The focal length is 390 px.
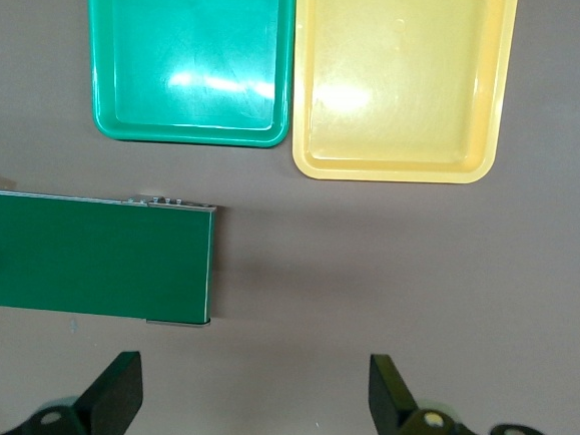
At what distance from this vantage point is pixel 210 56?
1.655 feet

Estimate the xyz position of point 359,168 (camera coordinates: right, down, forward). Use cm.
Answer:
(9.2, -6.4, 51.7)

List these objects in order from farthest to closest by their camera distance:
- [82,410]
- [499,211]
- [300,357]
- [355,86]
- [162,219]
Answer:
1. [300,357]
2. [499,211]
3. [355,86]
4. [162,219]
5. [82,410]

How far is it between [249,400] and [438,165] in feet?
1.480

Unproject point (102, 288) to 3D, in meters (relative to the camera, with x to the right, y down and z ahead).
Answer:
(-0.240, 0.091, 0.491)

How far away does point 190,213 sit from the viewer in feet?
1.567

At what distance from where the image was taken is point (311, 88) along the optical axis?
509 mm

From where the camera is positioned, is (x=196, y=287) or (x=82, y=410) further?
(x=196, y=287)

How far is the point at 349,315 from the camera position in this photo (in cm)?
57.5

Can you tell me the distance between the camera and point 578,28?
499mm

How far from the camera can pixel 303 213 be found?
21.45 inches

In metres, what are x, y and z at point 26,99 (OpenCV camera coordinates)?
(-0.354, -0.158, 0.513)

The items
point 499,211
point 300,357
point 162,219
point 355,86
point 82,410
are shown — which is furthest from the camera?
point 300,357

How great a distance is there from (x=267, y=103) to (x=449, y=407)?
0.539 m

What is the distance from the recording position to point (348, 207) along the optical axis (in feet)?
1.782

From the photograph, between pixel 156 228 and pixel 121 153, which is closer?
pixel 156 228

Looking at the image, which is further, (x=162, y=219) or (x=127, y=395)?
(x=162, y=219)

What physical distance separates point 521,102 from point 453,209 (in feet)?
0.540

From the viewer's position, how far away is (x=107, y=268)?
48.6 cm

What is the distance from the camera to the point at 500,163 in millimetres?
532

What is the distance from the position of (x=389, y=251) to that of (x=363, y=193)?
9.2 cm

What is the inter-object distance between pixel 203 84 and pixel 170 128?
0.073 meters

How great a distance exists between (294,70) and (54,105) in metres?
0.324
